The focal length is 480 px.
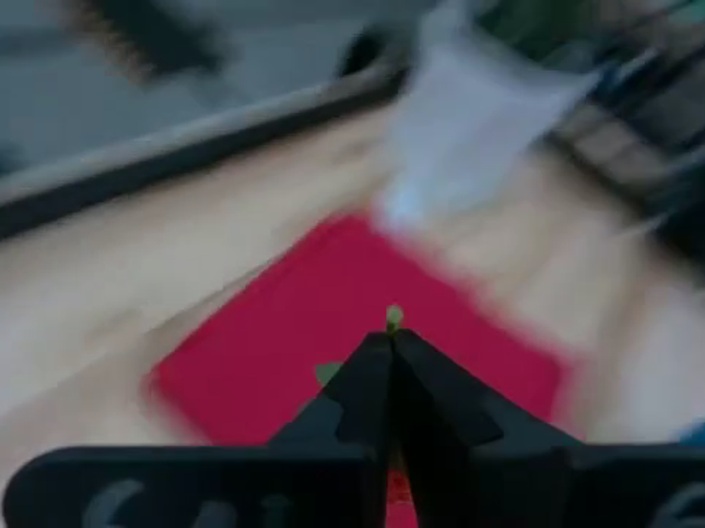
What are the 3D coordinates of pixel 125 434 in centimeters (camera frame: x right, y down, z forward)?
(-11.7, 8.8, 24.1)

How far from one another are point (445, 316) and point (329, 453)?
0.340m

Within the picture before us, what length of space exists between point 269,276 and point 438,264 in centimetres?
14.8

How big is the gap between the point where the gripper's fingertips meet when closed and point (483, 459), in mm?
56

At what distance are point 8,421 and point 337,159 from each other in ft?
1.035

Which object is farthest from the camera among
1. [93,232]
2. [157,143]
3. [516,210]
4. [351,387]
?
[516,210]

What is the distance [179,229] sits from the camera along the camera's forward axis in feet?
1.077

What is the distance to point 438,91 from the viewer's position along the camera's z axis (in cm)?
40.3

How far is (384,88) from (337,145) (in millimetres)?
118

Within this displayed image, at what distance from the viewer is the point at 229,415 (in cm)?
25.8

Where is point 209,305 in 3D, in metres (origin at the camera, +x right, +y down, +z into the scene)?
(-0.092, 0.027, 0.303)

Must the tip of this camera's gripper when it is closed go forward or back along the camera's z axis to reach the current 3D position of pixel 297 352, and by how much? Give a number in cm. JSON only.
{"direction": "forward", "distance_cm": 19.0}

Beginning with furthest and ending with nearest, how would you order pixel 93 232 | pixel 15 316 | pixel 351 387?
pixel 93 232 > pixel 15 316 > pixel 351 387

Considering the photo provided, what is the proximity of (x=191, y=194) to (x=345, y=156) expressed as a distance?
6.12 inches

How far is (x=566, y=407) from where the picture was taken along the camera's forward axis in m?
0.362

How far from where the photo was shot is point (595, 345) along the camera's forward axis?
0.418 m

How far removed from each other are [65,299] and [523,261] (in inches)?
14.74

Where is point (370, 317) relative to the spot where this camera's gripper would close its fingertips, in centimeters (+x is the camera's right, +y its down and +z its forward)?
(0.5, 1.8, 22.9)

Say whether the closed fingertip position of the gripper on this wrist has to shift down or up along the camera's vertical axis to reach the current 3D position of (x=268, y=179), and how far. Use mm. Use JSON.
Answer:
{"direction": "up", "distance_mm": 89}

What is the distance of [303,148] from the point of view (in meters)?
0.431

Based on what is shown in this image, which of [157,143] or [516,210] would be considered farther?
[516,210]

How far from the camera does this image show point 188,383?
0.258m

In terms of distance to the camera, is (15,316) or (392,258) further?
(392,258)

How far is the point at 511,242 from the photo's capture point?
46.3 cm

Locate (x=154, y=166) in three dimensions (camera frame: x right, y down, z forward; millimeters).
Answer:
(-142, -70, 340)

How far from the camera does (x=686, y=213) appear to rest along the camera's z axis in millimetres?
570

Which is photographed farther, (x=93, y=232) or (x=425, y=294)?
(x=425, y=294)
